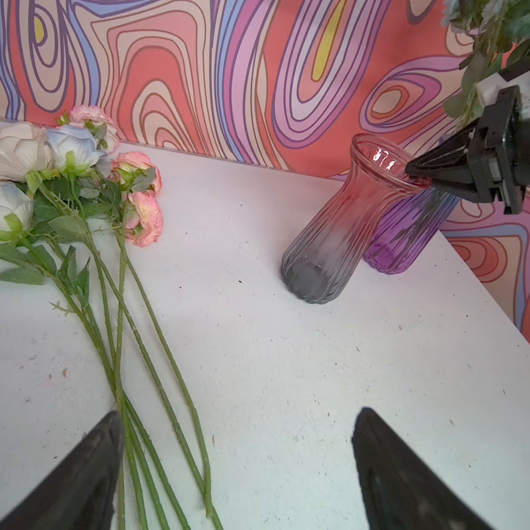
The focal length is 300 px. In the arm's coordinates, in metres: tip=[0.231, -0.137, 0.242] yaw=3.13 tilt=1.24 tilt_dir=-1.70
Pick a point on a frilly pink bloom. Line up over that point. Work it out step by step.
Frilly pink bloom: pixel (143, 227)
Where the gripper would land: (144, 512)
Offset right in the image ≈ -0.062 m
Offset up in the image ≈ 0.280 m
Image right, in the arm's axes = (cos(yaw), sin(yaw)) = (cos(3.13), sin(3.13)) = (-1.000, 0.012)
Image up, in the arm's axes = (-sin(yaw), cos(yaw)) = (-0.012, -1.000)
Move = offset right × image right + offset up × image up = -0.062 × (-1.000, 0.012) + 0.280 × (-0.012, -1.000) = (0.059, -0.281) m
Goal = tip + move = (0.231, -0.137) + (0.059, -0.281) = (0.290, -0.418) m
Length of the move = √(0.059² + (-0.281)²) = 0.287 m
Lined up already (within 0.02 m)? 0.287 ≥ 0.02, so no
